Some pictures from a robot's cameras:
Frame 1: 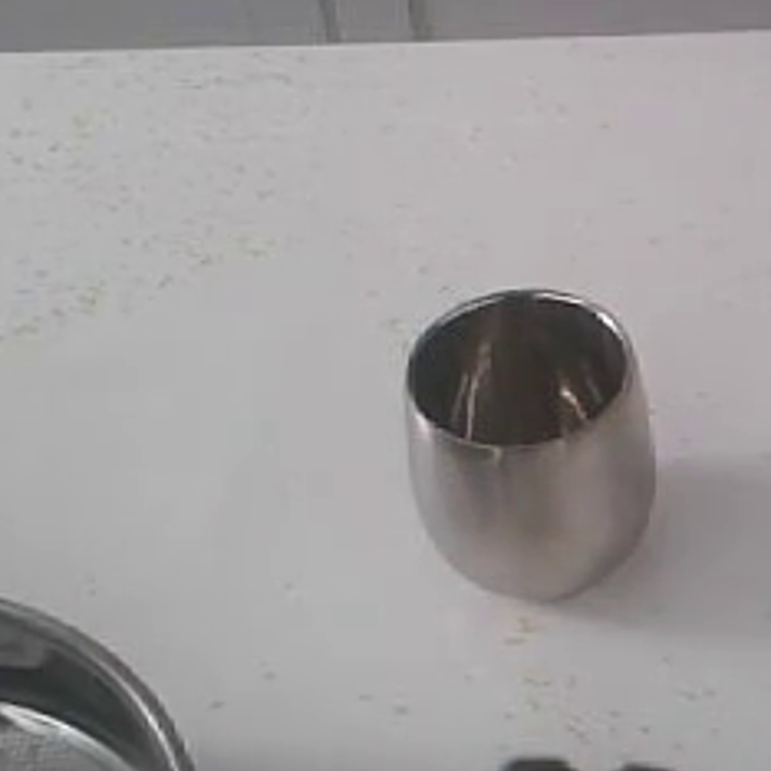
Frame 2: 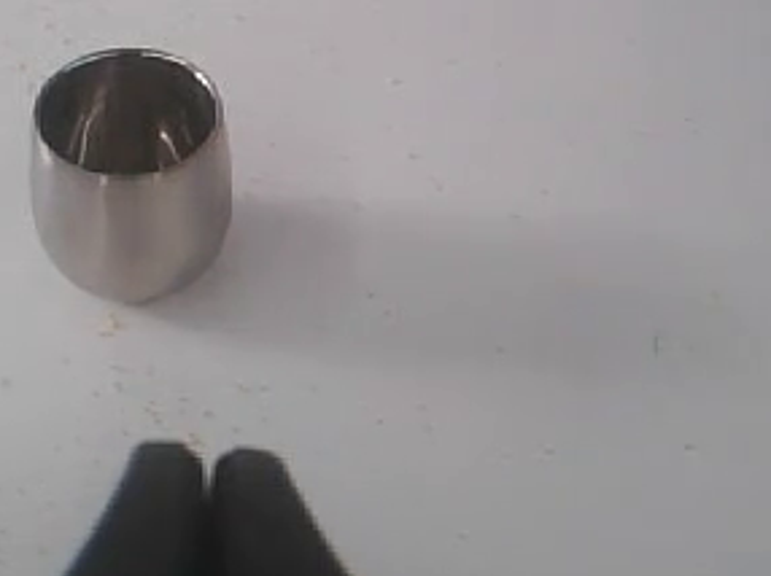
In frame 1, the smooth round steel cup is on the right.
